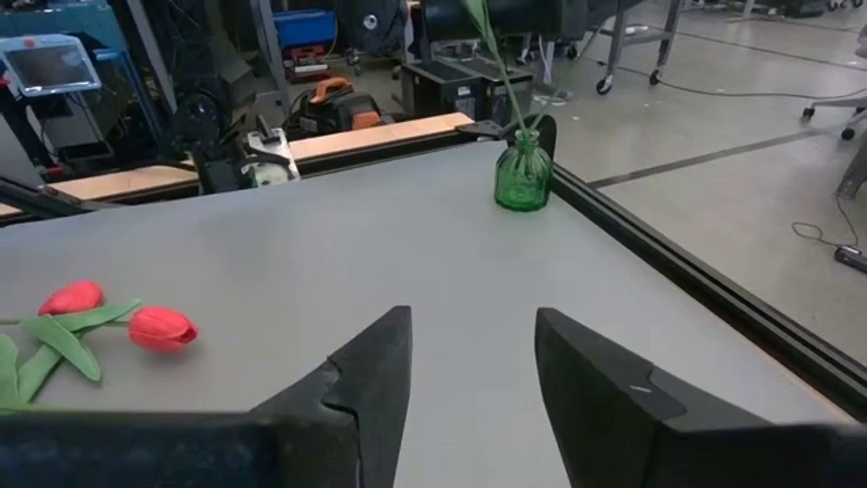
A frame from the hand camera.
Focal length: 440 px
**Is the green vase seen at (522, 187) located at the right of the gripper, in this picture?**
Yes

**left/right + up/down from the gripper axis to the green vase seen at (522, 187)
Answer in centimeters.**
8.5 centimeters to the right and 5.4 centimeters down

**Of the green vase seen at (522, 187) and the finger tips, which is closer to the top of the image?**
The green vase seen at (522, 187)

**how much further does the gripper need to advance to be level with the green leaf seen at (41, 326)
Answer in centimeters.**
19.6 centimeters

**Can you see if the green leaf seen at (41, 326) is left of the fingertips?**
Yes

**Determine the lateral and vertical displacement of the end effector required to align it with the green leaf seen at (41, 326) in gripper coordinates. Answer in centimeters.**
31.7 centimeters to the left and 12.0 centimeters down

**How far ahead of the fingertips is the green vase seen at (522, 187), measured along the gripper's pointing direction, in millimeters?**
382 millimeters

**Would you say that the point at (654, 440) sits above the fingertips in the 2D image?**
No

